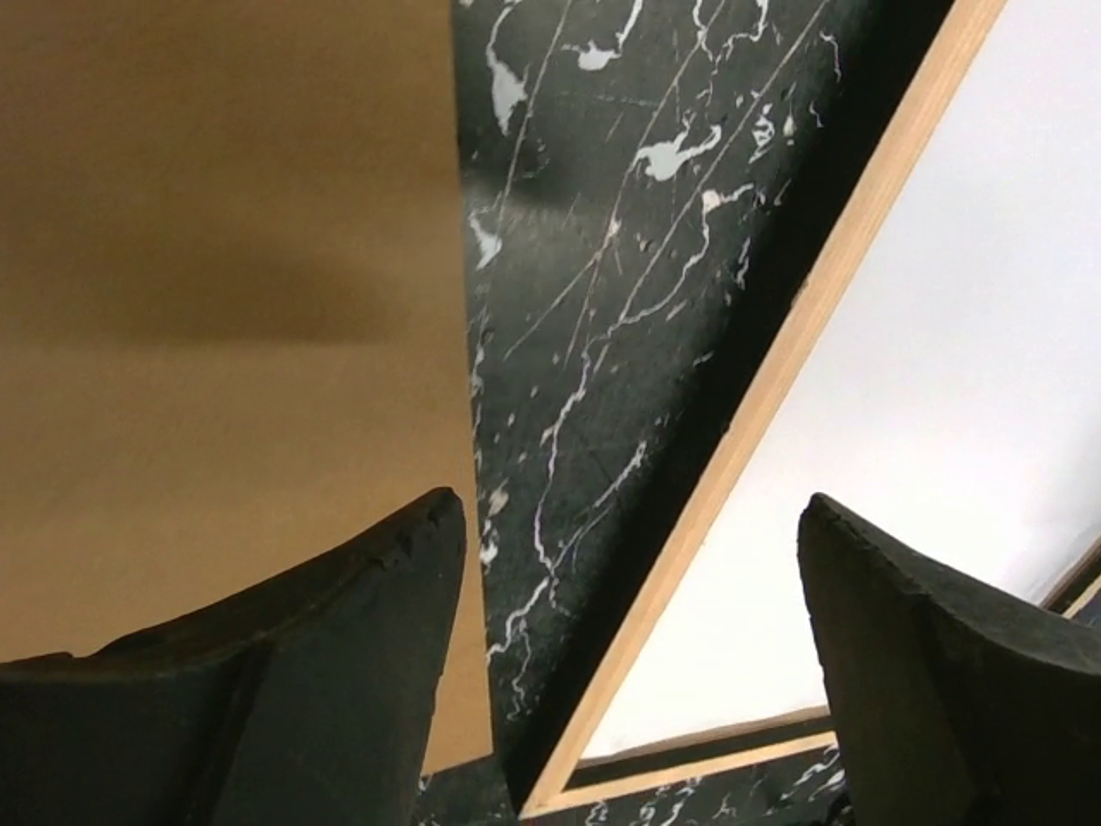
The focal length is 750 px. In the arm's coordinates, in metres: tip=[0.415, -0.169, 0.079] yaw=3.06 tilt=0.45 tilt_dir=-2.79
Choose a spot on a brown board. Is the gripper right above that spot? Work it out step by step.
Brown board: pixel (200, 403)
Going straight down, the gripper lands at: (533, 346)
Offset right in the picture ≈ -0.078 m
Offset up in the picture ≈ 0.006 m (as if seen from straight overhead; perspective puts the point's pixel below the landing spot)
Picture right, in the arm's axes = (cos(yaw), sin(yaw)) = (cos(3.06), sin(3.06)) = (-0.997, 0.082)
Picture up, in the arm's axes = (-sin(yaw), cos(yaw)) = (-0.082, -0.997)
Move = offset right × picture right + offset up × picture up = -0.078 × (-0.997, 0.082) + 0.006 × (-0.082, -0.997) = (0.077, -0.012) m
Goal = tip + move = (0.415, -0.169) + (0.077, -0.012) = (0.492, -0.181) m
Distance to move = √(0.077² + (-0.012)²) = 0.078 m
Lined up (within 0.02 m)? 0.078 ≥ 0.02, so no
